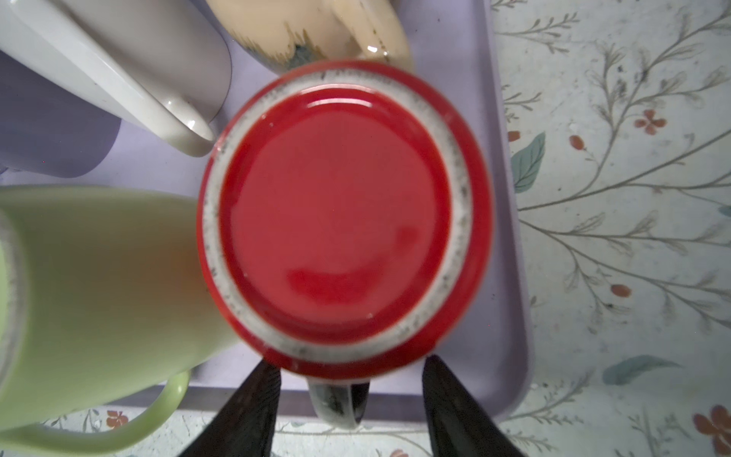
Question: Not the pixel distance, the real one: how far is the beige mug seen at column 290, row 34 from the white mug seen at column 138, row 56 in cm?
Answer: Looks like 8cm.

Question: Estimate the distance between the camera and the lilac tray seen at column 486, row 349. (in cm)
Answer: About 13cm from the camera.

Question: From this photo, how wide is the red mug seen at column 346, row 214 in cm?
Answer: Approximately 8cm.

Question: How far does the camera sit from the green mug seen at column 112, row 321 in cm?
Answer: Somewhere near 8cm.

